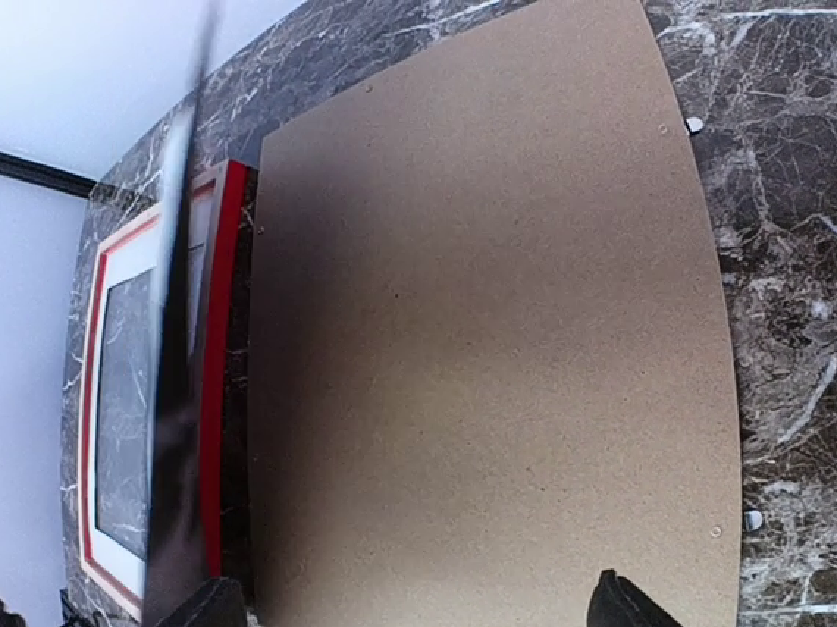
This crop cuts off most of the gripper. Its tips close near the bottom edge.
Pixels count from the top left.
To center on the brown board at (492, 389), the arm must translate right.
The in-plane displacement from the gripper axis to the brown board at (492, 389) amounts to 3.6 cm to the right and 3.0 cm down.
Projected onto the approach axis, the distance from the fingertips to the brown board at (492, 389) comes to 14.4 cm.
